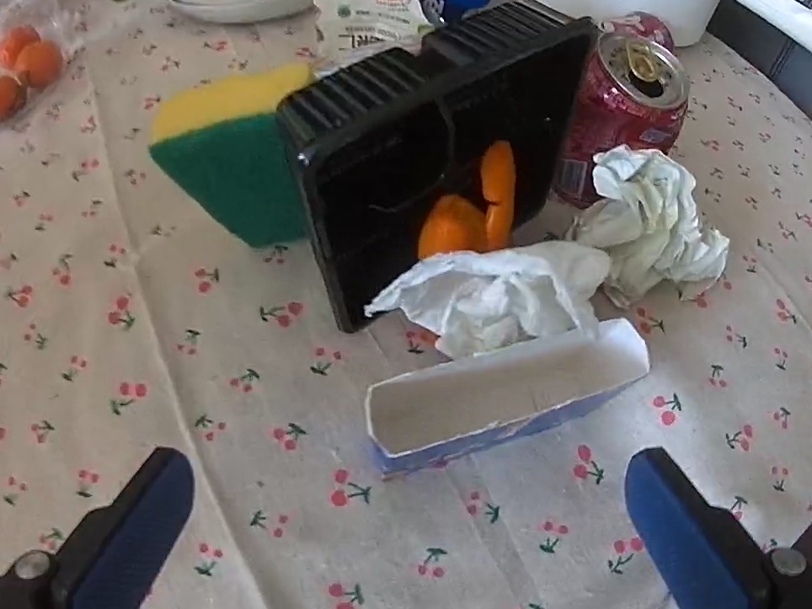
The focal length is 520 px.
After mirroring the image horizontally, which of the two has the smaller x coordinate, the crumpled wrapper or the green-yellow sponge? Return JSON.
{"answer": "the crumpled wrapper"}
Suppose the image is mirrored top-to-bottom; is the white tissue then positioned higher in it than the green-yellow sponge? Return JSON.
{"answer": "yes"}
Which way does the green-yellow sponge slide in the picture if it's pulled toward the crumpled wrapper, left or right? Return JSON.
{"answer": "right"}
